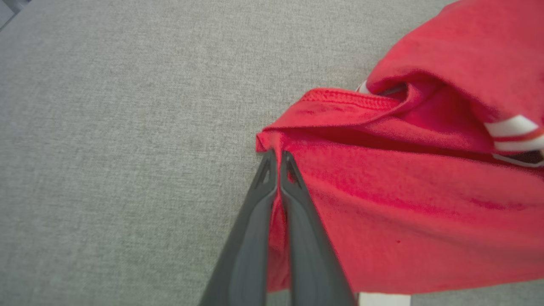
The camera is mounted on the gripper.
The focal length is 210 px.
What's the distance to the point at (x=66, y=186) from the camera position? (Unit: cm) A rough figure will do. The point at (x=66, y=186) sits about 11 centimeters away.
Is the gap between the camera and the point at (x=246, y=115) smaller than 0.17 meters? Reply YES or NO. YES
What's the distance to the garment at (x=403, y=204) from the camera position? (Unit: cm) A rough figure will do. 10 centimeters or so.
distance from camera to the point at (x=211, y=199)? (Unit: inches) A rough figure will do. Around 4 inches.
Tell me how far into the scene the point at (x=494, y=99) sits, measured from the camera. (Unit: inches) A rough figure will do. Approximately 3 inches.
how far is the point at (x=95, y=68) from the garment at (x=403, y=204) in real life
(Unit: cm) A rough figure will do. 21 centimeters
